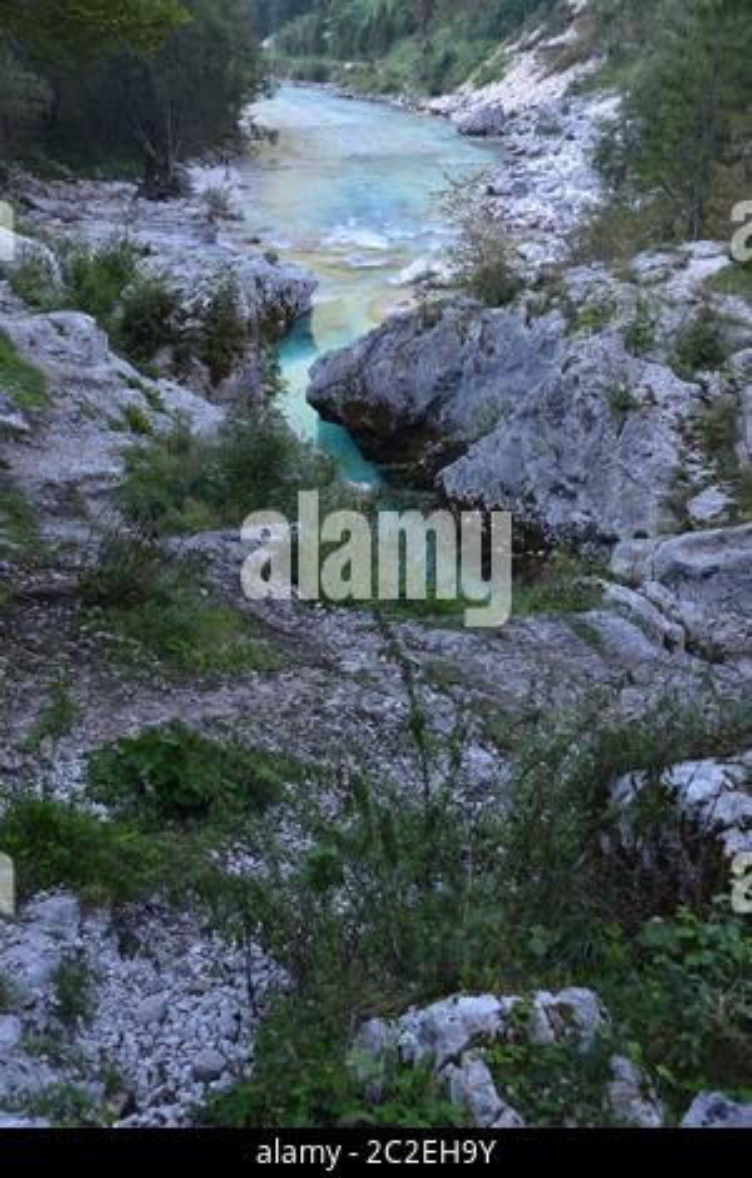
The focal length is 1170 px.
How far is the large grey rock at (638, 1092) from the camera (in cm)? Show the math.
Edge pixels: (624, 1055), (624, 1124)
Real size ~ 22.4 cm
Size in pixels = 1124 - 1055 = 69 px
Depth = focal length * real size / size in pixels = 1170 * 22.4 / 69 = 379.8 cm
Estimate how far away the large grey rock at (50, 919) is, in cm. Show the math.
Edge pixels: (19, 917), (80, 917)
Real size ~ 28.3 cm
Size in pixels = 80 - 19 = 61 px
Depth = focal length * real size / size in pixels = 1170 * 28.3 / 61 = 542.8 cm
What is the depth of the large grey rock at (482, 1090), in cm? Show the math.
Edge pixels: (463, 1055), (512, 1128)
Real size ~ 28.7 cm
Size in pixels = sqrt((512 - 463)**2 + (1128 - 1055)**2) = 88 px
Depth = focal length * real size / size in pixels = 1170 * 28.7 / 88 = 381.6 cm
